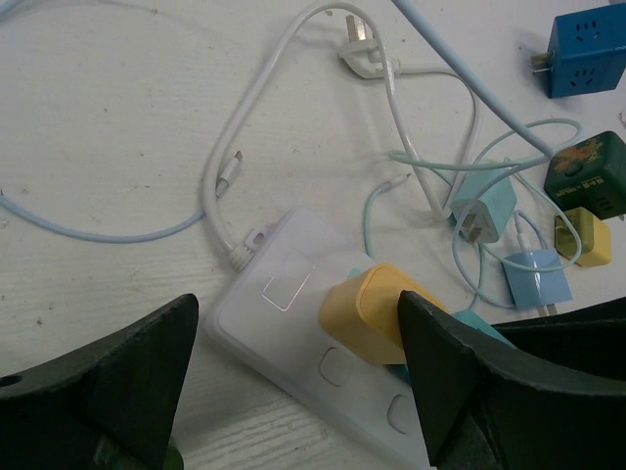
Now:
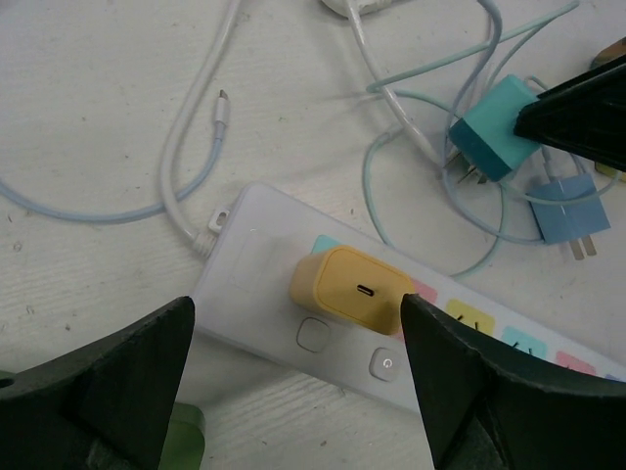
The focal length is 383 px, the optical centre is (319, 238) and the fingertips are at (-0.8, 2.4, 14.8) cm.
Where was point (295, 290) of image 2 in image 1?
[328, 311]
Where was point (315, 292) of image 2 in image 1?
[358, 303]
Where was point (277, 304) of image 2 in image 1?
[306, 327]
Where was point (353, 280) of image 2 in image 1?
[395, 290]
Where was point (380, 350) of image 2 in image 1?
[400, 397]
